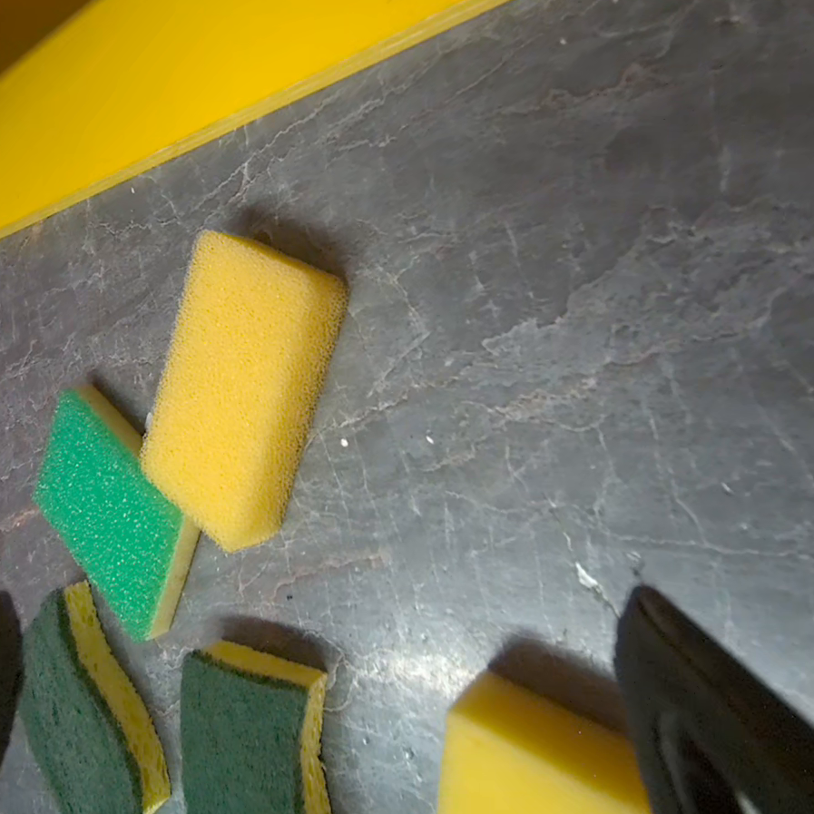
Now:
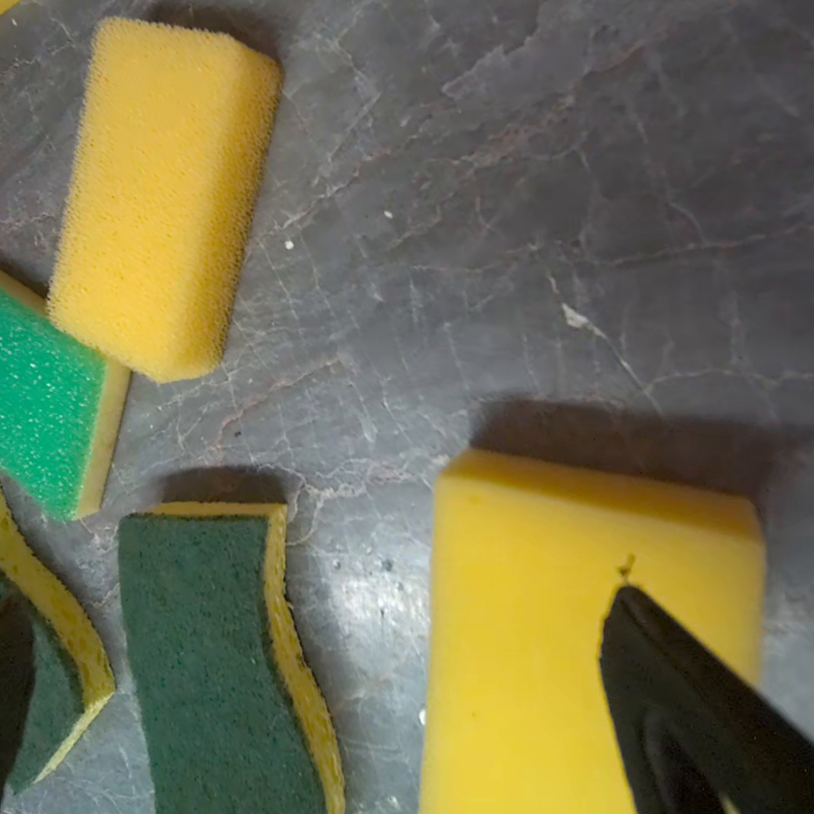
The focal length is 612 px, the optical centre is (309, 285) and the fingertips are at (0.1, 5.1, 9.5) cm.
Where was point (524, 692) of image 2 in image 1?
out of view
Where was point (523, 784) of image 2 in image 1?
out of view
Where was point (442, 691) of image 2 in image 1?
out of view
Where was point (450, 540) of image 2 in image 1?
[454, 772]
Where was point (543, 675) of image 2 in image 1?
out of view
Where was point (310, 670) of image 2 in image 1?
out of view
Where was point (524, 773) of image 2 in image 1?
out of view
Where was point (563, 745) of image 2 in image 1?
out of view
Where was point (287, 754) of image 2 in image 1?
out of view
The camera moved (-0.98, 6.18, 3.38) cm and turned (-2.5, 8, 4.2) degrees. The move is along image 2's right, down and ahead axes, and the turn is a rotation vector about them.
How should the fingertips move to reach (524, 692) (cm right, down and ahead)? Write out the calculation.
Same point in image 1: out of view, so can't triangulate
Depth by eye ≈ 14.6 cm
Right of the camera ≈ 5.1 cm
Down from the camera ≈ 9.1 cm
Offset = (right, down, depth) − fingertips = (5.1, 9.1, 14.6) − (0.1, 5.1, 9.5) = (5.0, 4.0, 5.1) cm
Between the fingers? no
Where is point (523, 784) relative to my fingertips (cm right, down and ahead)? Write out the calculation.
Same point in image 1: out of view, so can't triangulate
Depth by eye ≈ 14.7 cm
Right of the camera ≈ 5.2 cm
Down from the camera ≈ 11.2 cm
Offset = (right, down, depth) − fingertips = (5.2, 11.2, 14.7) − (0.1, 5.1, 9.5) = (5.1, 6.1, 5.2) cm
Between the fingers? no
